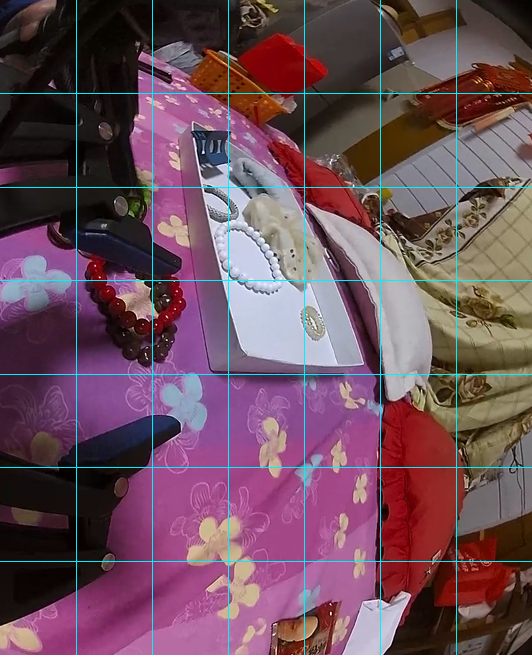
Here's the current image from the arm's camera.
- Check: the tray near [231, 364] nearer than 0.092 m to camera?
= No.
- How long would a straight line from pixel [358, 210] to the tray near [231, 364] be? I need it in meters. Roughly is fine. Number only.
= 0.62
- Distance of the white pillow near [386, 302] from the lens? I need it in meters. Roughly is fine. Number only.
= 0.44
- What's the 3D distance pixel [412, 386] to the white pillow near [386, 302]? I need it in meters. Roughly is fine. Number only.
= 0.15
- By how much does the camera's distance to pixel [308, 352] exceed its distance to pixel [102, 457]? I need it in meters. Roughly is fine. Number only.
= 0.23
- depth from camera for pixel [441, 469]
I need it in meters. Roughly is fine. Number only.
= 0.32
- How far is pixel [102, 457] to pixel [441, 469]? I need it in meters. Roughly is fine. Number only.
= 0.45
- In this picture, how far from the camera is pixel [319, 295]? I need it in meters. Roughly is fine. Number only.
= 0.36
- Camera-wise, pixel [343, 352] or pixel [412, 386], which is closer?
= pixel [343, 352]
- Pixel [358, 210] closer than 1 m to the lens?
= Yes.
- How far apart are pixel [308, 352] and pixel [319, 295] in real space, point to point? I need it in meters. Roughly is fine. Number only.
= 0.10
